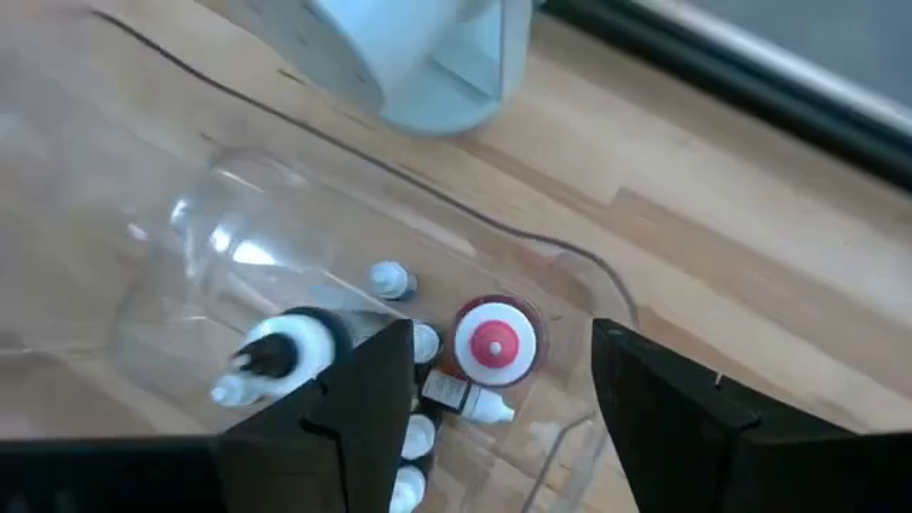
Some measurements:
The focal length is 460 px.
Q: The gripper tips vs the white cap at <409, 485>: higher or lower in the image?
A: higher
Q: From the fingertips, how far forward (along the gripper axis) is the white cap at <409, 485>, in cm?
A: 6.3 centimeters
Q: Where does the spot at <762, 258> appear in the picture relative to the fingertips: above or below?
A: above
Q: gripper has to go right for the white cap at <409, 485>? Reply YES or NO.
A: NO
